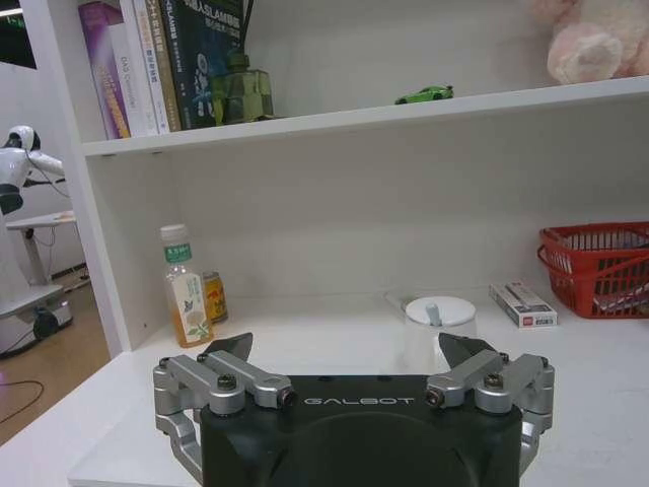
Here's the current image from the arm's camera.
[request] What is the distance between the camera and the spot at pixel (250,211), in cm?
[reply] 82.8 cm
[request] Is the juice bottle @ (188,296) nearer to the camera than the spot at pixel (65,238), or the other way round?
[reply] the juice bottle @ (188,296)
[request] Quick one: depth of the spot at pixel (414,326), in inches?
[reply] 18.7 in
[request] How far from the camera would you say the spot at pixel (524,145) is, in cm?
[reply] 71.7 cm
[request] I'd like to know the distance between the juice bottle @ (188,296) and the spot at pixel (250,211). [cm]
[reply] 24.6 cm
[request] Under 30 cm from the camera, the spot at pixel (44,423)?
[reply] no
